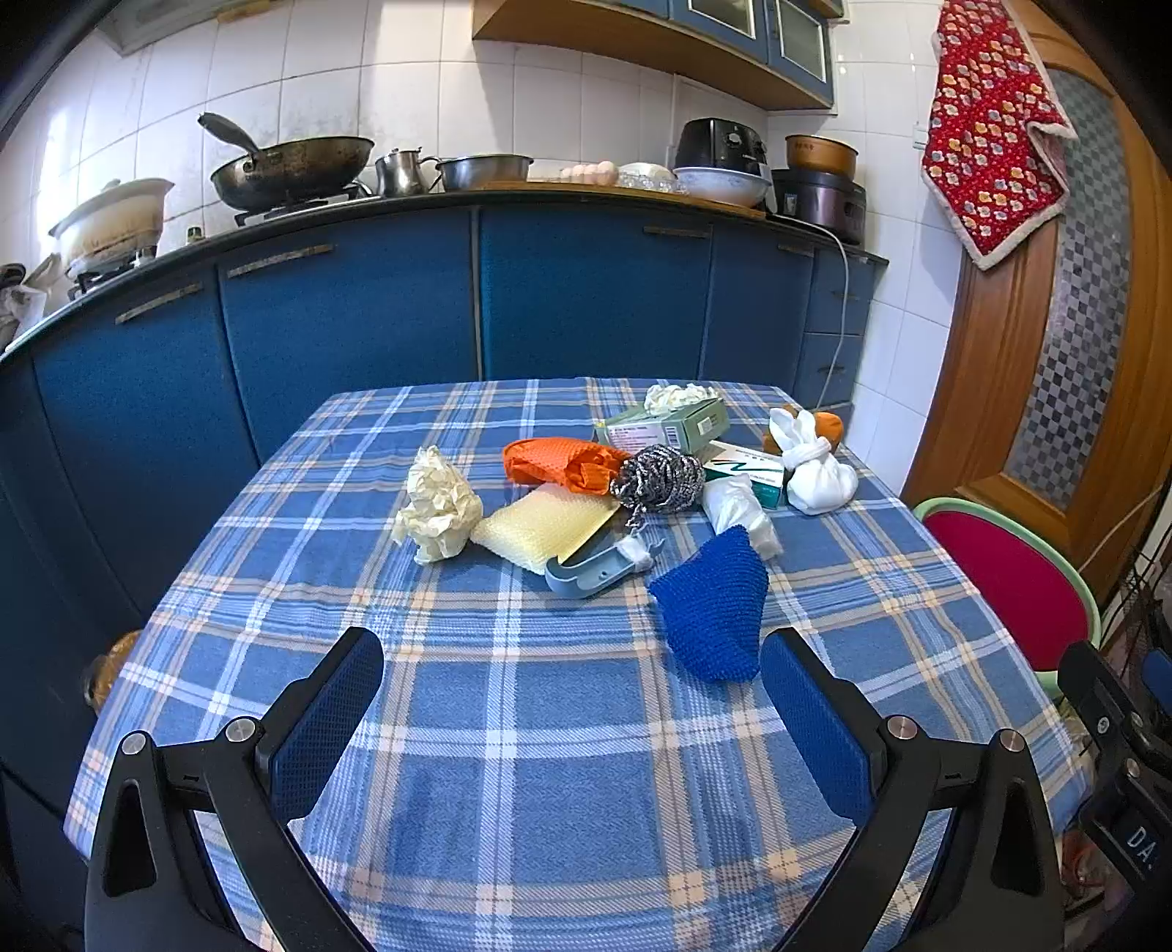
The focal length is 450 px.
Taking max over x of the image's centre point and the wok at pixel x=302, y=170, which would be picked, the object or the centre?
Answer:
The centre
Which image direction, left or right, takes a centred tool toward the wok at pixel x=302, y=170?
Answer:
Left
If someone looks at a mirrored copy of this photo, which side, left or right, should they search for the knotted white bag at pixel x=824, y=484?
Answer:
Left
